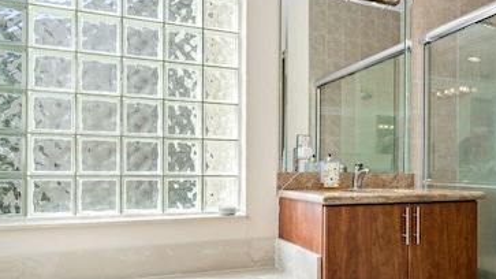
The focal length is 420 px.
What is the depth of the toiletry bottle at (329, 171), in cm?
232.8
